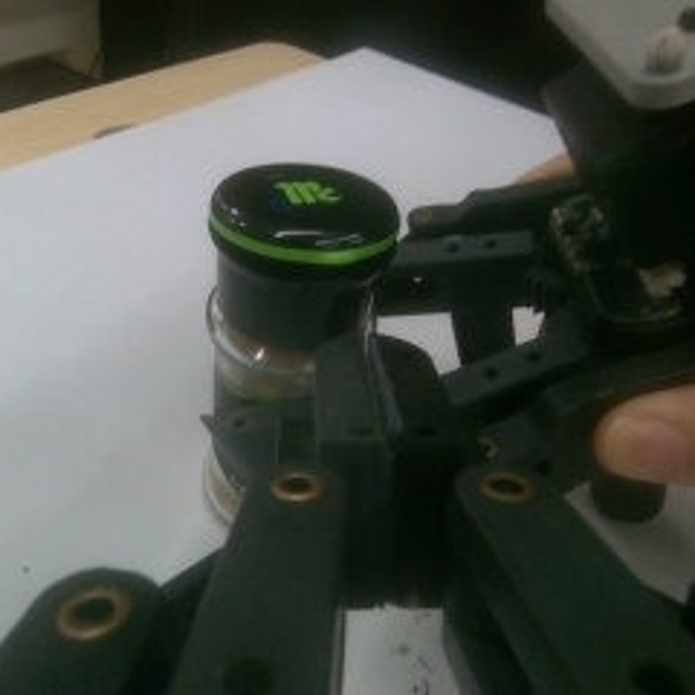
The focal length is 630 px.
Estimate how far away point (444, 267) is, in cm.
16.7
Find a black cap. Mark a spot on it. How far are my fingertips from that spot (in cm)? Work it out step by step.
Where the fingertips would meet: pixel (358, 389), depth ≈ 11.4 cm
Black cap: pixel (302, 215), depth ≈ 12.8 cm
Forward = object depth − fingertip depth = 12.8 − 11.4 = 1.4 cm
Right of the fingertips ≈ -1.0 cm
Down from the fingertips ≈ -3.4 cm
Distance = √(forward² + right² + down²) = √(1.4² + (-1.0)² + (-3.4)²) = 3.8 cm
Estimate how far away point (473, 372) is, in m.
0.137
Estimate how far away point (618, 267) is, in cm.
13.5
